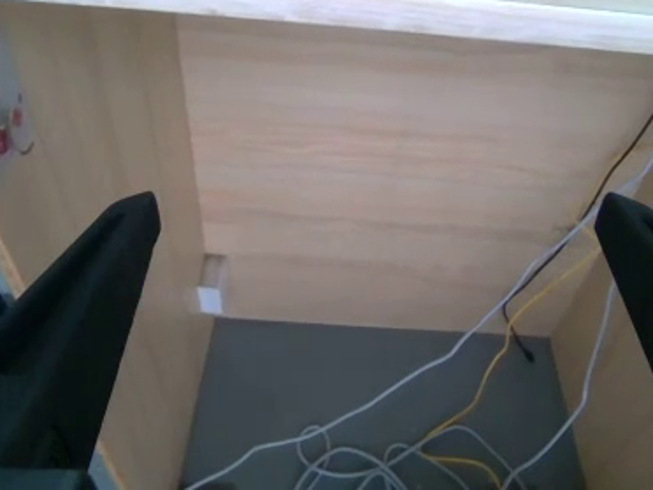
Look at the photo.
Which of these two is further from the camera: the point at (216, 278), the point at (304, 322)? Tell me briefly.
The point at (304, 322) is further away.
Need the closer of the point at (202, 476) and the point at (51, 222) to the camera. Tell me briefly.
Going with the point at (51, 222).
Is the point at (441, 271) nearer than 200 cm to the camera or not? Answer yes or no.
yes
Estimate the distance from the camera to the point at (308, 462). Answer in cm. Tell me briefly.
Maybe 104.1 cm.
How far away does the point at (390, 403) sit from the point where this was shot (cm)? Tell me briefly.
Approximately 111.4 cm.
